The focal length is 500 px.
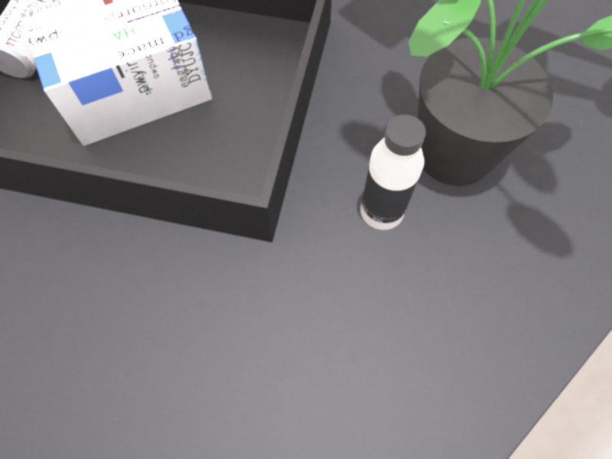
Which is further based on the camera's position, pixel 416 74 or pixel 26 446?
pixel 416 74

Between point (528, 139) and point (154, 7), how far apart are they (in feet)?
1.355

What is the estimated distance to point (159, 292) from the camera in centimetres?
47.6

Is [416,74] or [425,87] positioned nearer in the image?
[425,87]

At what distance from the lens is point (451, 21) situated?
396mm

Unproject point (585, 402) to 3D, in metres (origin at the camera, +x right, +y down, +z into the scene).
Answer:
(0.322, 0.199, 0.581)

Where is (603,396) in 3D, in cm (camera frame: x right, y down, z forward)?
(32.4, 18.2, 54.8)

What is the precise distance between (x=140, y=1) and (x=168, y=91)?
0.293 ft

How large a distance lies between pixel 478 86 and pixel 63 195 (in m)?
0.409

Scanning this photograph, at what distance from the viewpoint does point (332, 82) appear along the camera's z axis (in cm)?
58.1

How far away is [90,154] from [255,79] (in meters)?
0.199

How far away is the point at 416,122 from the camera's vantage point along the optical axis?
0.393 m

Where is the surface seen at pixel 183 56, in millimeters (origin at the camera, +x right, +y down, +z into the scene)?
(-120, -170, 498)

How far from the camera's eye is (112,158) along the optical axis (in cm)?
53.5

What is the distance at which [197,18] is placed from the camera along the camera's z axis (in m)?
0.619

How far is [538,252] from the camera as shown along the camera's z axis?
492mm

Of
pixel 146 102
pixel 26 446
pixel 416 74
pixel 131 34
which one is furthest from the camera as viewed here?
pixel 416 74

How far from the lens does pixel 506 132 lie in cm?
42.5

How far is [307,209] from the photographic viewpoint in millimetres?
512

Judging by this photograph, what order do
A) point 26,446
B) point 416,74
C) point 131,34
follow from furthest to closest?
1. point 416,74
2. point 131,34
3. point 26,446

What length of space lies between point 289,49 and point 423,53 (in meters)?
0.239

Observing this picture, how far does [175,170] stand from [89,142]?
0.329 feet
